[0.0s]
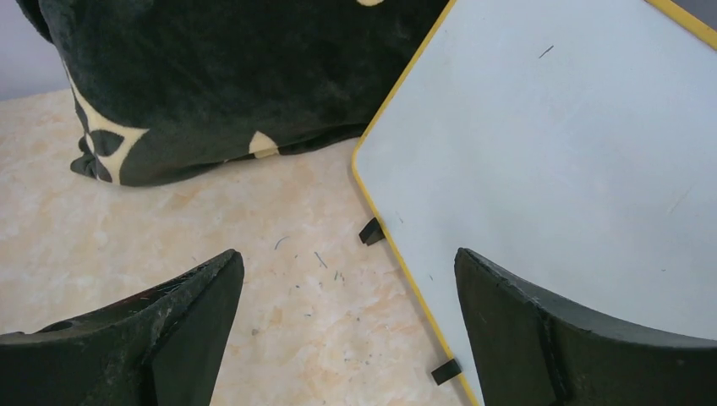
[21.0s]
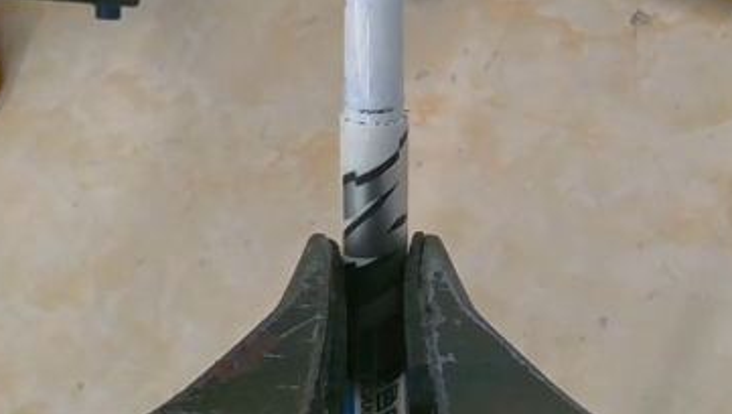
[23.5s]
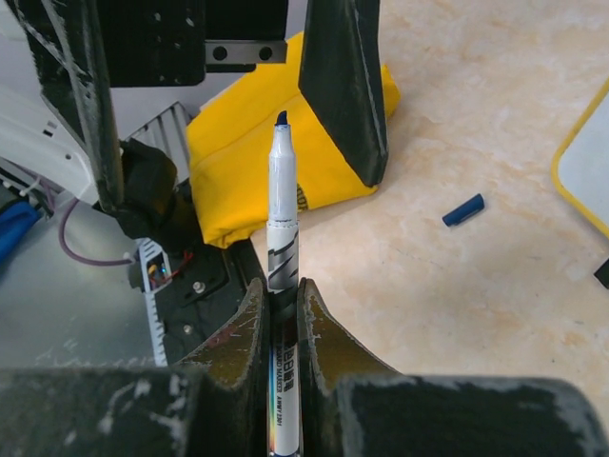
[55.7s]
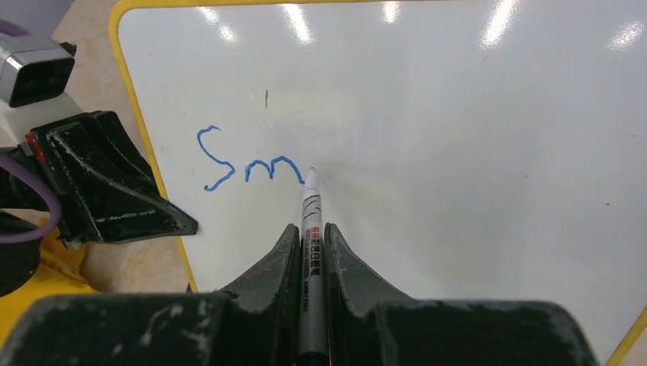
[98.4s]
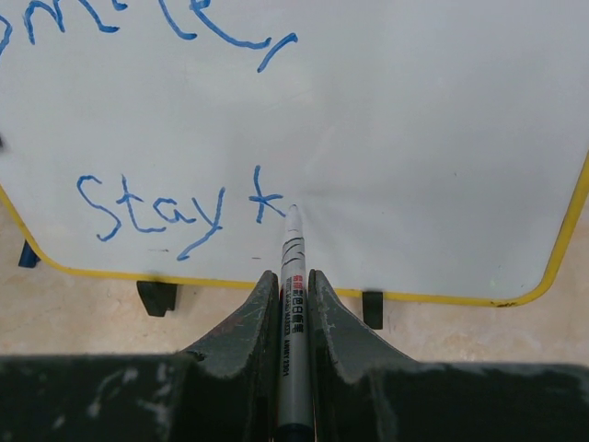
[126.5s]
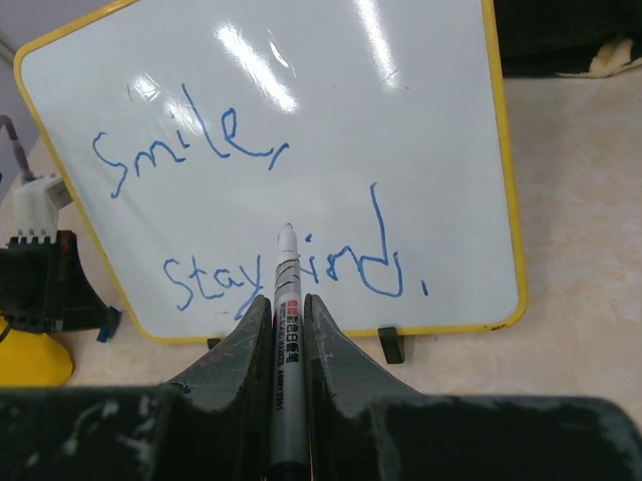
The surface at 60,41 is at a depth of 0.311 m.
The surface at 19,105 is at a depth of 0.832 m.
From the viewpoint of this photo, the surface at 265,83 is 0.281 m away.
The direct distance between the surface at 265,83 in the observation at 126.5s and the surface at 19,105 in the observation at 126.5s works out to 0.806 m.
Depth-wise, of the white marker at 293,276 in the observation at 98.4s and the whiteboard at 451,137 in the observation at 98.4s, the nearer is the white marker.
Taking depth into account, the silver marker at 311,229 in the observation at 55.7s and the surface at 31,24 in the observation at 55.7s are 0.773 m apart.
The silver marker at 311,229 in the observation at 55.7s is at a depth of 0.134 m.
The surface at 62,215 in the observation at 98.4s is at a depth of 0.278 m.
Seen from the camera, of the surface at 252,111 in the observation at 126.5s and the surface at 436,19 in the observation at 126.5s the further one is the surface at 252,111 in the observation at 126.5s.
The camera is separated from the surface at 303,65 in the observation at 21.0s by 0.368 m.
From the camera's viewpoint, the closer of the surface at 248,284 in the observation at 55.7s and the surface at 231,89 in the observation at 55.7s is the surface at 248,284 in the observation at 55.7s.
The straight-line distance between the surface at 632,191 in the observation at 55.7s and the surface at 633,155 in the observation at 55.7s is 0.021 m.
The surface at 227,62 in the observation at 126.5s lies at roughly 0.282 m from the camera.
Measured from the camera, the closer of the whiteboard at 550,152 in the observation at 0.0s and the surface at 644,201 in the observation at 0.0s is the surface at 644,201 in the observation at 0.0s.
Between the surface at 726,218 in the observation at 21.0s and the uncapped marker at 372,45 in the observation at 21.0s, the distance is 0.205 m.
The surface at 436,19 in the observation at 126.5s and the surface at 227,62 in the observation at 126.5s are 0.132 m apart.
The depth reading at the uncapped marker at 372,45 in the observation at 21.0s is 0.116 m.
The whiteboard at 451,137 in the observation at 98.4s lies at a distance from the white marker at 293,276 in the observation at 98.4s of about 0.109 m.
